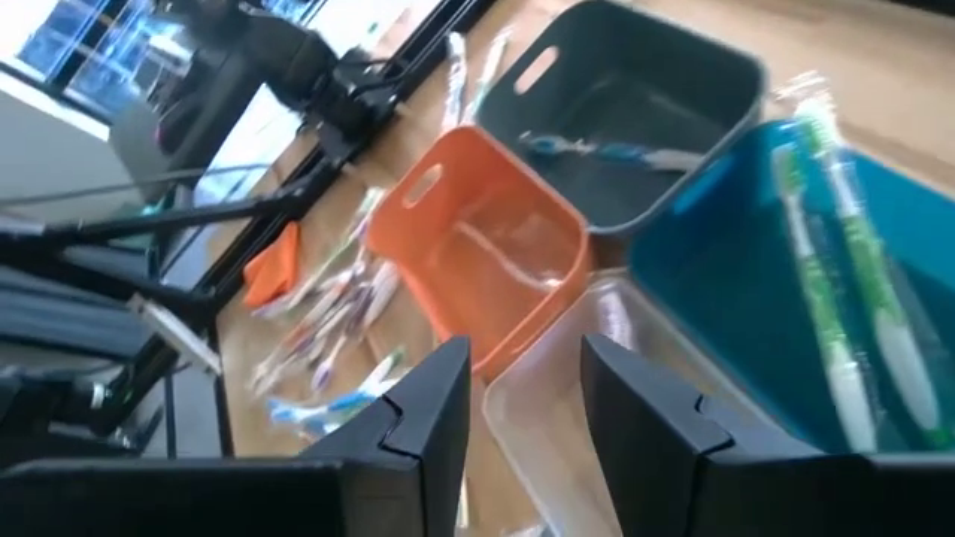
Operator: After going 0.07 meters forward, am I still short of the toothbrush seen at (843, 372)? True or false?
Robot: true
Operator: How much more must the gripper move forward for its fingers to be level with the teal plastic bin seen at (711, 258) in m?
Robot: 0.221 meters
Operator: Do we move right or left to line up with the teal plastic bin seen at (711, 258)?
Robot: right
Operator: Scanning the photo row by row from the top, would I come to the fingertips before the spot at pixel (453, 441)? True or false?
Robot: true
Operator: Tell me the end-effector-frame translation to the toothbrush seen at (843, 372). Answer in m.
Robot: right by 0.176 meters, down by 0.083 meters, forward by 0.121 meters
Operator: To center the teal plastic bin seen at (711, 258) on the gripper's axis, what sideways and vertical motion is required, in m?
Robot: right by 0.144 meters, down by 0.056 meters
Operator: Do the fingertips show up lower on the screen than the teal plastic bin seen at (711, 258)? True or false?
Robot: true
